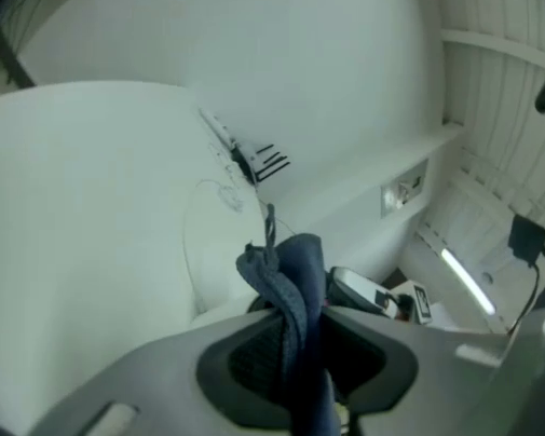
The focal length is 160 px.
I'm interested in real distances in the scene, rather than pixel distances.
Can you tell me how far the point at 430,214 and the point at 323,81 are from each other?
9.094ft

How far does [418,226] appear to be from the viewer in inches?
88.15

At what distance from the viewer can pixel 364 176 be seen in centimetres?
110.6

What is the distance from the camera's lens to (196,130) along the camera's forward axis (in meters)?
0.496

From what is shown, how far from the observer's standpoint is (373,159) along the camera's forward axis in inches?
43.49

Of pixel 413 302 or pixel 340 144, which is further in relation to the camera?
pixel 340 144

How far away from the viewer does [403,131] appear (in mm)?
971

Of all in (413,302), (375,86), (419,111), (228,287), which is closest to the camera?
(413,302)

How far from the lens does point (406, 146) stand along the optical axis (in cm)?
104.8

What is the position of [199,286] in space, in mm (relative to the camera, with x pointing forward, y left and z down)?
(191, 95, 86)

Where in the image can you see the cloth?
[295,288]

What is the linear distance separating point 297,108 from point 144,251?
0.947 m

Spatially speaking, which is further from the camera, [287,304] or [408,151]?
[408,151]

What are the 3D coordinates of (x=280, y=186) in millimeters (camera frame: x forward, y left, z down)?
(1112, -50, -221)

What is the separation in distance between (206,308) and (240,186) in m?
0.494

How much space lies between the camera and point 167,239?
191 millimetres

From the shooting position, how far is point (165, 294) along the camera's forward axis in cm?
14.1

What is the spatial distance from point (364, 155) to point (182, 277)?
4.337 ft
